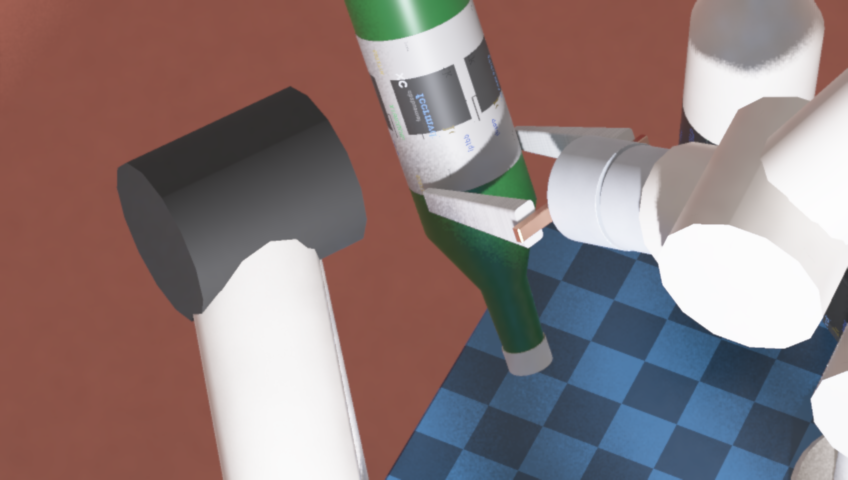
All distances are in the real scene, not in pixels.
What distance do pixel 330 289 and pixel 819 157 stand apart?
1.571 metres

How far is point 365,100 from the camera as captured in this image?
10.655 ft

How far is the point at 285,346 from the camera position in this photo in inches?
50.10

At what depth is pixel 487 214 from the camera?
5.615 ft

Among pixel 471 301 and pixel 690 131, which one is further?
pixel 471 301

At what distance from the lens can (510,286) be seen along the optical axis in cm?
181.6

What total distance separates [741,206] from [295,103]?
0.340 metres

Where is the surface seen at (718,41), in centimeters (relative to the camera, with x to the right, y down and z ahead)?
(19.1, -12.9, 182.1)

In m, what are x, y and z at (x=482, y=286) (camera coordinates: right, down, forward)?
(0.038, 0.030, 1.817)

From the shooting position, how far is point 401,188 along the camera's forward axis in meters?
3.160

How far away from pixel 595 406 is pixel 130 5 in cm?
154.3

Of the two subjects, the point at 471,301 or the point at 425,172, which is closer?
the point at 425,172

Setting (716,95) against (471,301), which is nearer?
(716,95)

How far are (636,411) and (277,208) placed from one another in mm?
699

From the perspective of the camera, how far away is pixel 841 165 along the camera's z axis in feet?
5.003

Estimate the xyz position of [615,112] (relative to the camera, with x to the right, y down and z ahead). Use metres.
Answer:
(0.221, -0.147, 3.233)

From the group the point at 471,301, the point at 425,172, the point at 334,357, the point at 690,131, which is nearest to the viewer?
the point at 334,357

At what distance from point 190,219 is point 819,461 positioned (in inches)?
28.29

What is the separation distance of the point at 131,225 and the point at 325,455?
0.152 metres

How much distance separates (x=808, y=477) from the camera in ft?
6.075

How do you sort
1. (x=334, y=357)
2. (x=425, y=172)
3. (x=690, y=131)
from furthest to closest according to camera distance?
(x=690, y=131), (x=425, y=172), (x=334, y=357)

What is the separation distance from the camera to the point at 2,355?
3.011 meters

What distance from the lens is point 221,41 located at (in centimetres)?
331.0
